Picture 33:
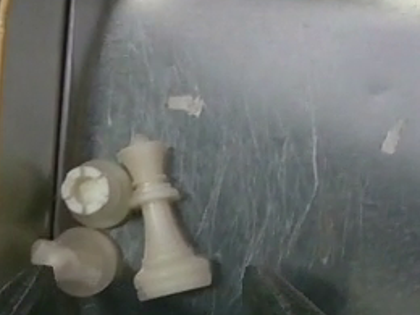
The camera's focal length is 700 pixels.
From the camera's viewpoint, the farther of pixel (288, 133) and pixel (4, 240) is pixel (288, 133).
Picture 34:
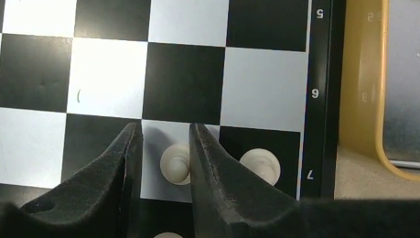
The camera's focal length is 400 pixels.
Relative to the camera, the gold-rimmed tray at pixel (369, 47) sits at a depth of 13.6 centimetres.
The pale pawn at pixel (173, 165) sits 15.6 centimetres from the camera.
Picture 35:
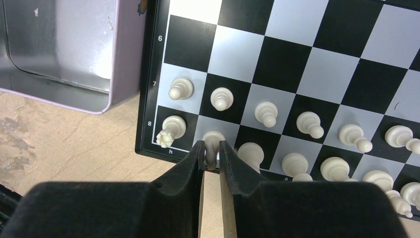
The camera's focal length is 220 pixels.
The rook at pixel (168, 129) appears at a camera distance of 14.5 centimetres.
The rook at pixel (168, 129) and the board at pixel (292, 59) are 9.4 centimetres apart.
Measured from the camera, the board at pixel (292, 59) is 14.1 centimetres away.
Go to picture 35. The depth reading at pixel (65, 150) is 20.3 centimetres.
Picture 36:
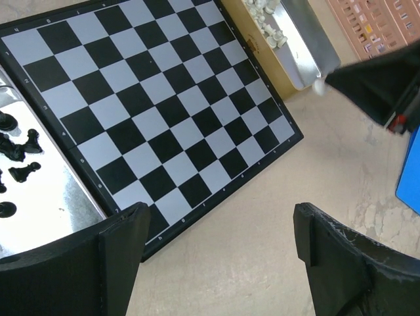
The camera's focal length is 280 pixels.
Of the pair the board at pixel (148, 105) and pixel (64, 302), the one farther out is the board at pixel (148, 105).
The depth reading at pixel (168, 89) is 35.5 centimetres.
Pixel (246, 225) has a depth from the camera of 37.5 centimetres.
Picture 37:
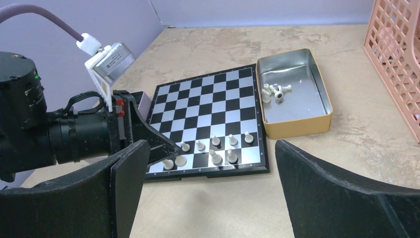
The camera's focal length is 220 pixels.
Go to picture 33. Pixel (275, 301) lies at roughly 11.6 centimetres from the camera.
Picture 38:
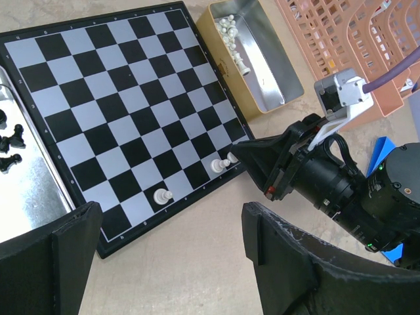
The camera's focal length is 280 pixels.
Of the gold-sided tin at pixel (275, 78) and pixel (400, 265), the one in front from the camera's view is pixel (400, 265).
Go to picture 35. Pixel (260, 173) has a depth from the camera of 17.2 centimetres.
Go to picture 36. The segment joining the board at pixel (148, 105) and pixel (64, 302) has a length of 28.4 centimetres.
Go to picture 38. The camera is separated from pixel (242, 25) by 51.5 centimetres.
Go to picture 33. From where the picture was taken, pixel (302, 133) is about 18.5 centimetres away.
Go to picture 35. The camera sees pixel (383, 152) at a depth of 15.6 centimetres.
